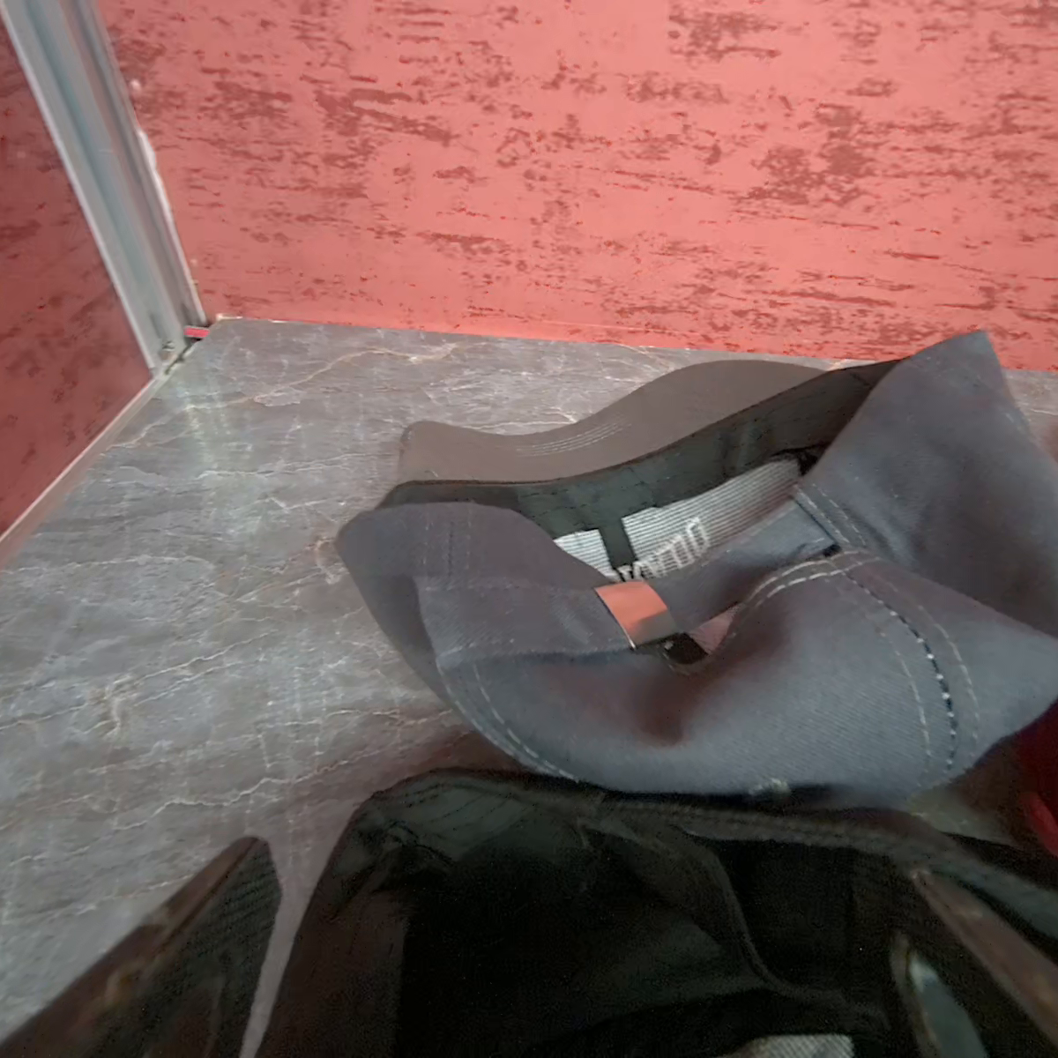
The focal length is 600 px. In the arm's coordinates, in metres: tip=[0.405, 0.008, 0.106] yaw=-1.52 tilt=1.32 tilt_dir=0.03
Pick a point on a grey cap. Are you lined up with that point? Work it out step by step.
Grey cap: pixel (778, 642)
Going straight down, the gripper lands at: (540, 1012)
Gap right in the picture ≈ 0.043 m
Gap up in the picture ≈ 0.036 m
Picture right, in the arm's axes = (cos(yaw), sin(yaw)) = (cos(-1.52), sin(-1.52)) = (0.051, -0.999)
Picture up, in the arm's axes = (-sin(yaw), cos(yaw)) = (0.999, 0.051)
Move = gap right · picture right + gap up · picture up = 0.043 · (0.051, -0.999) + 0.036 · (0.999, 0.051) = (0.038, -0.041) m
Target = tip + move = (0.405, 0.008) + (0.038, -0.041) = (0.443, -0.033) m
Length of the move = √(0.038² + (-0.041)²) = 0.056 m
Lined up (within 0.02 m)? 0.056 ≥ 0.02, so no
